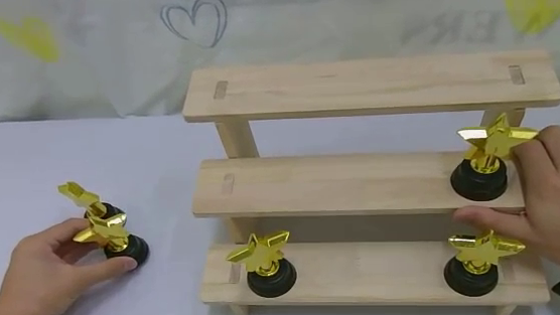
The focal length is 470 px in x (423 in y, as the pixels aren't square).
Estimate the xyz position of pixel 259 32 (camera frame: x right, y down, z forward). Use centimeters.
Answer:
(-2.3, -16.5, 61.7)

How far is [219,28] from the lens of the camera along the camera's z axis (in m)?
0.619

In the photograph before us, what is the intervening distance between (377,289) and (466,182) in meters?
0.126

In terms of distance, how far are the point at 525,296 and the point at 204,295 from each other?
275 mm

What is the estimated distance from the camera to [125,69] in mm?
641

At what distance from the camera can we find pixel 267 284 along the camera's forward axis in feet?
1.331

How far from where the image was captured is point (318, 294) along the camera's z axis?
40.2cm

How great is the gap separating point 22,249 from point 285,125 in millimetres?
376

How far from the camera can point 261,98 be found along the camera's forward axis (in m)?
0.405

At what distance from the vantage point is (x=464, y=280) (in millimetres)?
374

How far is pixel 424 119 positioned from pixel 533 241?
32.1cm

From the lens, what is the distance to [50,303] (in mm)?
418

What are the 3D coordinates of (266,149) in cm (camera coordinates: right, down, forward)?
(-1.7, -1.0, 65.0)

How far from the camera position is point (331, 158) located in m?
0.428

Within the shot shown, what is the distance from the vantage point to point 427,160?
41.2cm

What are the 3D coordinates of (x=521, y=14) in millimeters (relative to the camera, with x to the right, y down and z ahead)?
(269, -173, 550)
